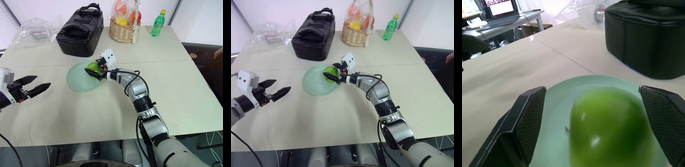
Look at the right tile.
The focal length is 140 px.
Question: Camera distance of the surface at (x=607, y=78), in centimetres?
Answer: 24.2 cm

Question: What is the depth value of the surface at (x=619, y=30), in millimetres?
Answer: 283 mm

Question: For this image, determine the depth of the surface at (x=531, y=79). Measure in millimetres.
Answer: 328 mm

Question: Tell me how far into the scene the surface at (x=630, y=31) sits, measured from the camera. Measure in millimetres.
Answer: 250 mm

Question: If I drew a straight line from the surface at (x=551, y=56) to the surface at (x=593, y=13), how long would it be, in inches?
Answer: 10.0 in

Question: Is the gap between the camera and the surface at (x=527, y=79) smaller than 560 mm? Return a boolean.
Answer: true

